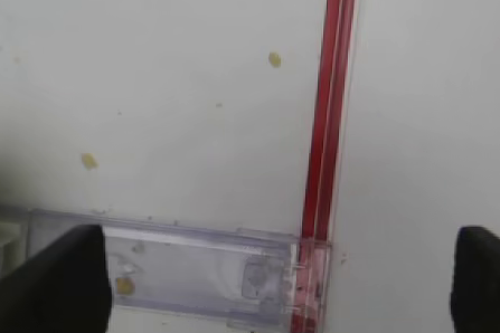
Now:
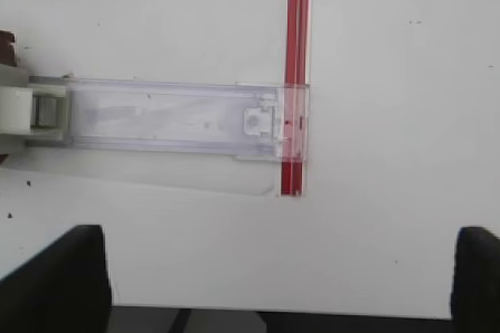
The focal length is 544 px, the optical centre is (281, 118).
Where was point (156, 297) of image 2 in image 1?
out of view
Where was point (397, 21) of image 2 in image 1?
out of view
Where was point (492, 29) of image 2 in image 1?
out of view
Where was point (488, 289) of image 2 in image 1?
on the gripper
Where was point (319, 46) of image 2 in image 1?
out of view
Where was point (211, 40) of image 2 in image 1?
out of view
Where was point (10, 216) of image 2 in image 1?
out of view
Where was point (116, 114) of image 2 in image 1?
out of view
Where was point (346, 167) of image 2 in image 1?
out of view
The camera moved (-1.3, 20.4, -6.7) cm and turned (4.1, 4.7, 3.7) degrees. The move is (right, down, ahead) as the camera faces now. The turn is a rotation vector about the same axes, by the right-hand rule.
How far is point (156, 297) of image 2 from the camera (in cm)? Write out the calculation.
Same point in image 1: out of view, so can't triangulate
Depth ≈ 26.9 cm
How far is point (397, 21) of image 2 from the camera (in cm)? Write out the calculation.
Same point in image 1: out of view, so can't triangulate
Depth ≈ 27.1 cm
